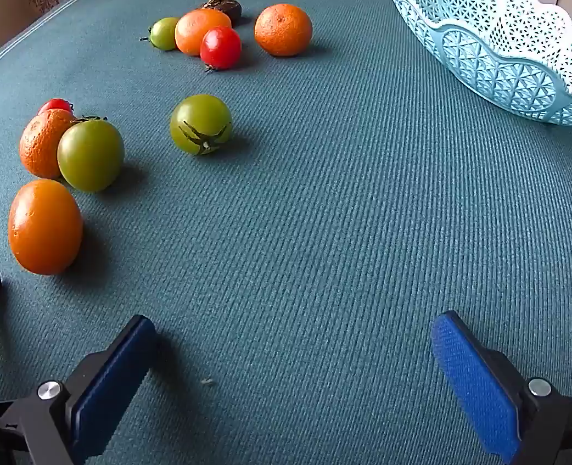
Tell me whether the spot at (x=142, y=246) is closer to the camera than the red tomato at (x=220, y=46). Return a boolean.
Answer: True
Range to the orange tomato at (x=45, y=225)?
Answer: 10.7 centimetres.
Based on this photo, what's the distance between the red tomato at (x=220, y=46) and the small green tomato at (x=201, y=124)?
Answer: 8.3 centimetres.
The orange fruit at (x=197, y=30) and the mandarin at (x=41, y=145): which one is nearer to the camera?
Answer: The mandarin.
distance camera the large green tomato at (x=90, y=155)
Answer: 13.0 centimetres.
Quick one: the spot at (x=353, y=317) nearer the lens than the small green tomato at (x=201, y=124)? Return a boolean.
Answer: True
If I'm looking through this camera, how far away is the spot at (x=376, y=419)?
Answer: 9.3 centimetres.
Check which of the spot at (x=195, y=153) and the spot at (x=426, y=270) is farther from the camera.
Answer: The spot at (x=195, y=153).
